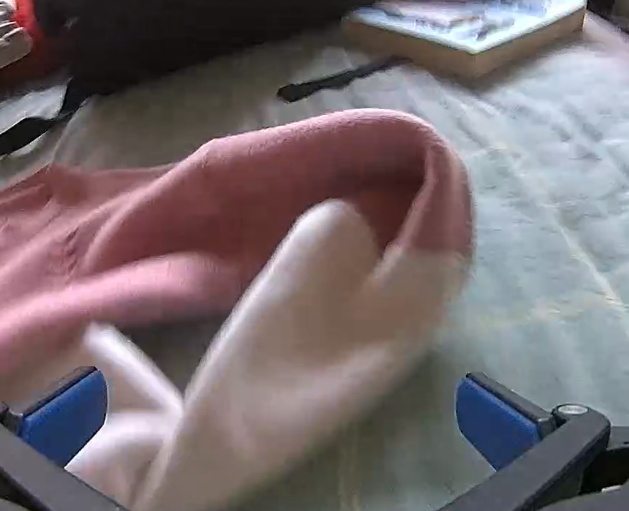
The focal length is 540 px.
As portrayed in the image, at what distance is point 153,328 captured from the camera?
26.5 cm

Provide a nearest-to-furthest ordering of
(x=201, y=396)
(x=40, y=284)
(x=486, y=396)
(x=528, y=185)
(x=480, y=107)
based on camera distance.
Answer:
(x=486, y=396) → (x=201, y=396) → (x=40, y=284) → (x=528, y=185) → (x=480, y=107)

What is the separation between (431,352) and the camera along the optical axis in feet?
0.809

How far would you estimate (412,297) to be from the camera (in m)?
0.226

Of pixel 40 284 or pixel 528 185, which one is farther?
pixel 528 185

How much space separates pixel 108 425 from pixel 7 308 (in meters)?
0.154

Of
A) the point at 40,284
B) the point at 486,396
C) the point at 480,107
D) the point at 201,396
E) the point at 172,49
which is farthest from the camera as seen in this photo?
the point at 172,49

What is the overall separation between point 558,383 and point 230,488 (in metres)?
0.150

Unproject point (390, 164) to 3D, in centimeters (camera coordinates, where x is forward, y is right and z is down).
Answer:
(24.9, 3.6, -4.2)

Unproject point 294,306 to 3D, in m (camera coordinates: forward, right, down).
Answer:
(0.216, -0.008, 0.020)

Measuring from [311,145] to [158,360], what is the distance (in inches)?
5.05

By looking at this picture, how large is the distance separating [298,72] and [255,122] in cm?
10.5

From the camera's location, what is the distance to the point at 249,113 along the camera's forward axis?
449 millimetres

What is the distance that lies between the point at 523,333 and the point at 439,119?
0.222 metres

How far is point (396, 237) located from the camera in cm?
24.6

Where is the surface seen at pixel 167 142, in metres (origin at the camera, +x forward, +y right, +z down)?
(0.428, -0.120, -0.093)

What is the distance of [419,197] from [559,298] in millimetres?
100

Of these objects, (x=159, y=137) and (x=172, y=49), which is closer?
(x=159, y=137)

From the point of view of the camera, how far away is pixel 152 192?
292 mm

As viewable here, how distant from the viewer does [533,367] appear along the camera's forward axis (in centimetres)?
23.5

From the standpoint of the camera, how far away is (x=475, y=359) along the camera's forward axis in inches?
9.52

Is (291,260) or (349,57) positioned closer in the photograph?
(291,260)

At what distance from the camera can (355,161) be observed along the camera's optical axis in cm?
25.7
